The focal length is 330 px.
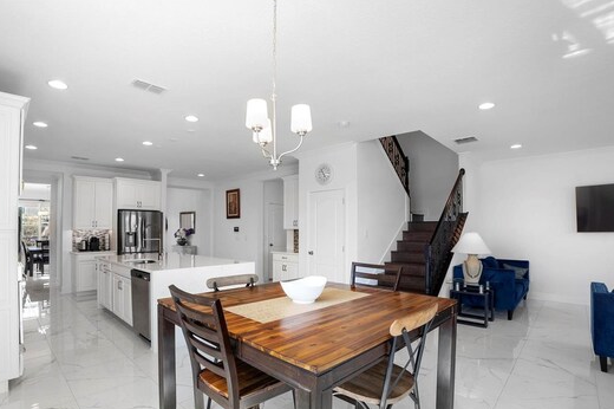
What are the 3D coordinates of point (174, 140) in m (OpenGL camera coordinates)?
(-2.00, 0.95, -4.85)

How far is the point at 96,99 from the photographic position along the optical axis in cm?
328

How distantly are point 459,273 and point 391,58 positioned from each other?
4142 millimetres

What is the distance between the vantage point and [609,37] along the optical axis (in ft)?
8.14

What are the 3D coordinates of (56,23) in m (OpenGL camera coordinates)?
(-1.60, 1.15, -2.06)

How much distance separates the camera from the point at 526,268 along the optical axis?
6022 millimetres

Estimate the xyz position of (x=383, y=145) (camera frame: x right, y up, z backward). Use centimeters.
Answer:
(130, 100, -592)

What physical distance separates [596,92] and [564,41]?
1.35m

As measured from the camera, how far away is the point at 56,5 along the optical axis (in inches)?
74.7

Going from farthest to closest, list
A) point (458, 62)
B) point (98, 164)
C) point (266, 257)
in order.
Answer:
point (266, 257) → point (98, 164) → point (458, 62)

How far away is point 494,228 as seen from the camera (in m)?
6.72

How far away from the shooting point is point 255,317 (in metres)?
1.72

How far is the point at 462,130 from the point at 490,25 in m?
2.52

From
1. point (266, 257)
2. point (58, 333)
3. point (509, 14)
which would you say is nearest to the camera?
point (509, 14)

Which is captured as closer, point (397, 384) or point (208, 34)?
point (397, 384)

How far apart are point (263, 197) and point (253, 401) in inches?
259

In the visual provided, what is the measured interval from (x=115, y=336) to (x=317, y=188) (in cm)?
361

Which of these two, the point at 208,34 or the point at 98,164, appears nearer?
the point at 208,34

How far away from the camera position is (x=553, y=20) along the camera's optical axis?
2.26m

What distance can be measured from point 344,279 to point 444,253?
5.64 ft

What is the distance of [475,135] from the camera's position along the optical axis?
489 centimetres

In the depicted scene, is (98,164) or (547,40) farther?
(98,164)

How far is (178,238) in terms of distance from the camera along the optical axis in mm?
6576
